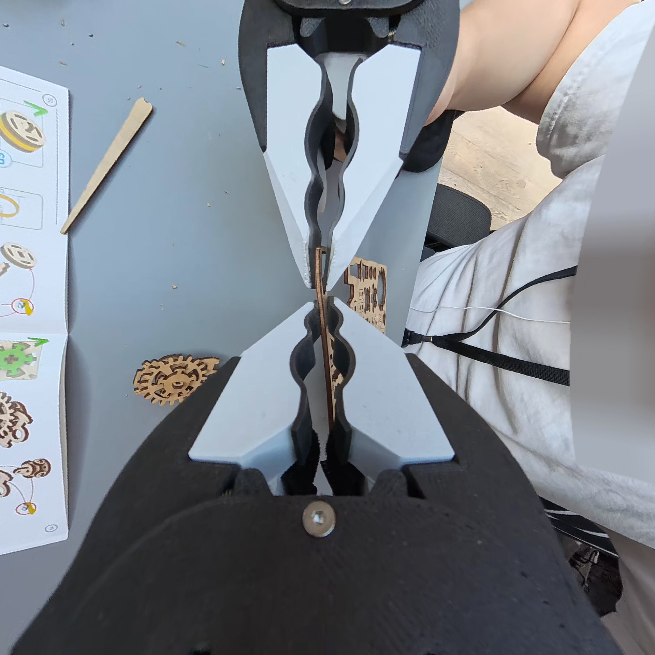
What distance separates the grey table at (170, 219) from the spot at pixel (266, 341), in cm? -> 16.2
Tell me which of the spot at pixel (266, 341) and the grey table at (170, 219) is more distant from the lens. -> grey table at (170, 219)
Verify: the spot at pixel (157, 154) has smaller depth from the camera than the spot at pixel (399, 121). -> Nope.
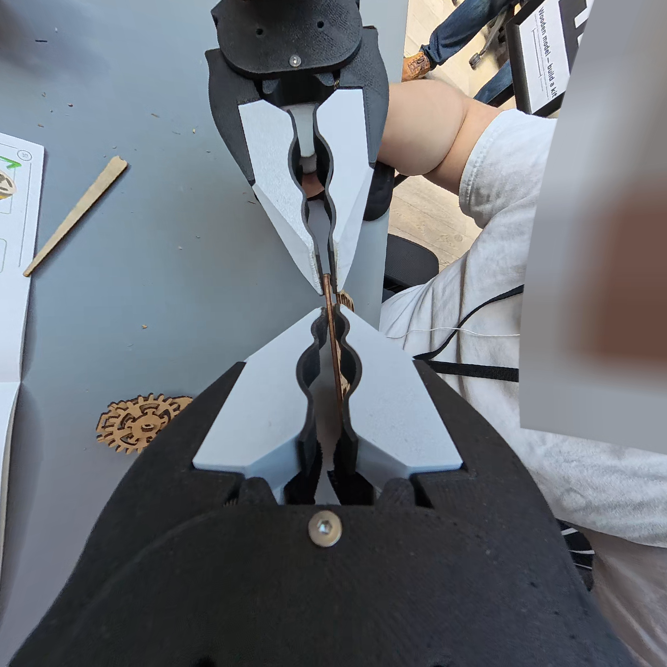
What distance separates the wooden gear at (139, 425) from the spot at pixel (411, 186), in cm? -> 166.0
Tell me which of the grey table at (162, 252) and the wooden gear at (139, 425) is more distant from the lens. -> grey table
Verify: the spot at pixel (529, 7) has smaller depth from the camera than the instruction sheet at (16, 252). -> Nope.
